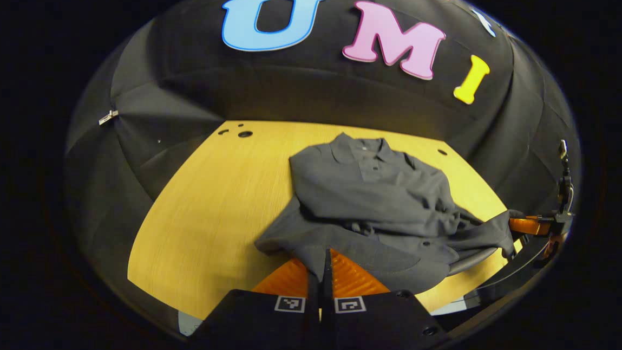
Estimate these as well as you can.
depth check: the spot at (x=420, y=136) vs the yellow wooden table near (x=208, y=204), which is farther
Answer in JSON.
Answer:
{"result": "spot at (x=420, y=136)"}
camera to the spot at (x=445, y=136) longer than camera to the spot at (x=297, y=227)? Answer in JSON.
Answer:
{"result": true}
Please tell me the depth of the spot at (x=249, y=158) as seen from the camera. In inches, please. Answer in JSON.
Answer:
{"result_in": 18.2}
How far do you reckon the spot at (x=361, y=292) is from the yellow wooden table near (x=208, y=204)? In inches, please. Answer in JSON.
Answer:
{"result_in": 13.2}
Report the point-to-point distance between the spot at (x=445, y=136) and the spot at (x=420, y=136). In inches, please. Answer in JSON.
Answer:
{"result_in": 6.1}
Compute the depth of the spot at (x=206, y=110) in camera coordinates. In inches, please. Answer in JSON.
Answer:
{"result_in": 23.3}
